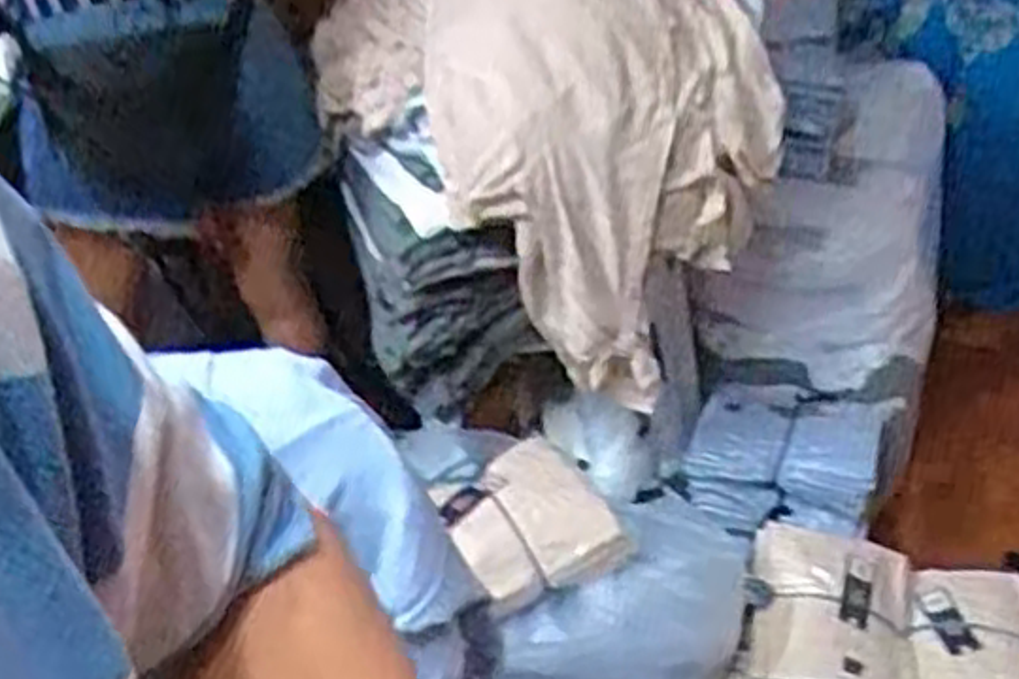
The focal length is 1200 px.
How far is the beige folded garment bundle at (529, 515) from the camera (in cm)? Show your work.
Opposite edges: (511, 442), (588, 580)
True size: about 20.5 cm
Size in pixels = sqrt((588 - 511)^2 + (580 - 442)^2) = 158 px
Distance = focal length * true size / size in pixels = 1200 * 20.5 / 158 = 155.7 cm
